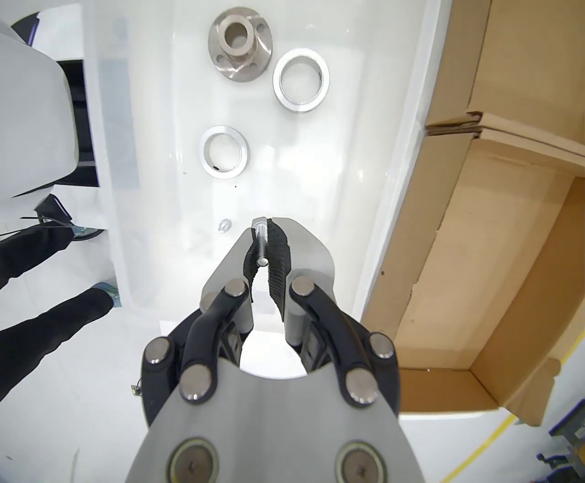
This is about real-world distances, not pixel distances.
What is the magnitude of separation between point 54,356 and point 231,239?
6.317 ft

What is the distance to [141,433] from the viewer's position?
5.199ft

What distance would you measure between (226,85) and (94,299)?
3.761 feet

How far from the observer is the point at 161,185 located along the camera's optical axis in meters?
0.24

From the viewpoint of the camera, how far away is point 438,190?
0.17 m

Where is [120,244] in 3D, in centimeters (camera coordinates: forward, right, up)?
(16.4, -11.8, -0.6)

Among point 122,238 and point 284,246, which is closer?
point 284,246

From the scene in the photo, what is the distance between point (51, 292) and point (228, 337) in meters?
1.66

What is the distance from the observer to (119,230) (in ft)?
0.53

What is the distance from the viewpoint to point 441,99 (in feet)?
0.56

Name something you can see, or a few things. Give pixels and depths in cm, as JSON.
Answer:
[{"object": "threaded bolt", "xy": [261, 244], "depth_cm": 12.5}]

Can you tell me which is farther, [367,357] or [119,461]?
[119,461]

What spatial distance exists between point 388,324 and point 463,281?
129 millimetres

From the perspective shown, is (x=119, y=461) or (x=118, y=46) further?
(x=119, y=461)

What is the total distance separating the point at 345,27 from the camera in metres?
0.18

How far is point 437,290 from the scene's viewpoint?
0.875ft

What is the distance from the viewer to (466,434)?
147.4 centimetres

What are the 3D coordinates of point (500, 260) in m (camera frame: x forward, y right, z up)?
(0.248, 0.274, -0.029)
